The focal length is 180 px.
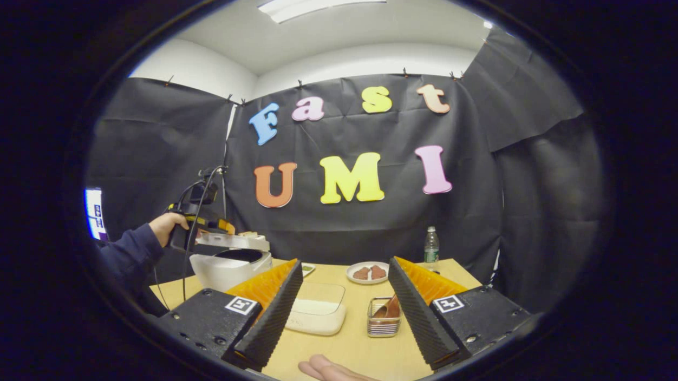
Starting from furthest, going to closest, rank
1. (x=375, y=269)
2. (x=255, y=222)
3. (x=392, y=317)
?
(x=255, y=222) > (x=375, y=269) > (x=392, y=317)

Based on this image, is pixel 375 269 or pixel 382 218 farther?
pixel 382 218

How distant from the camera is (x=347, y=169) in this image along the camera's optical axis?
3.396 feet

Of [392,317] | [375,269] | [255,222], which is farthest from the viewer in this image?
[255,222]

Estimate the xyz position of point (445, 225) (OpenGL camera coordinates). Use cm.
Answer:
(60.1, -22.3, -83.7)

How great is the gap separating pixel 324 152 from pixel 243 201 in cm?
66.8

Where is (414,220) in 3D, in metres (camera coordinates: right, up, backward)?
(0.412, -0.187, -0.886)

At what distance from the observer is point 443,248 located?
82.3 centimetres

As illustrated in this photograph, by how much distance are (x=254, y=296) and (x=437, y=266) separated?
75.9 cm

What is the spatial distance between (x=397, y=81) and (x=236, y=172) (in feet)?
4.658

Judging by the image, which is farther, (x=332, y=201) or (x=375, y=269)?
(x=332, y=201)

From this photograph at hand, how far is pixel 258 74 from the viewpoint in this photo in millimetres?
1593

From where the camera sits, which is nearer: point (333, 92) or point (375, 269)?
point (375, 269)

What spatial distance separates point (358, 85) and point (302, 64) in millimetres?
965

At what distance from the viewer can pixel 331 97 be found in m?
1.121

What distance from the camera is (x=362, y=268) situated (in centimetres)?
75.6

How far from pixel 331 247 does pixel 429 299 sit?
941 mm

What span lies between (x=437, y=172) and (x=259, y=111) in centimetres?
138.6

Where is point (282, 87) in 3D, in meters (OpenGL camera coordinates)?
(-0.573, 1.171, -1.388)

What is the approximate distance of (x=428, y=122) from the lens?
932 mm

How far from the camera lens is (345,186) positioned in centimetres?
102.2

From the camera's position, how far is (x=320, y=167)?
3.506 feet

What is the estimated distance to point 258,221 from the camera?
1.064 meters
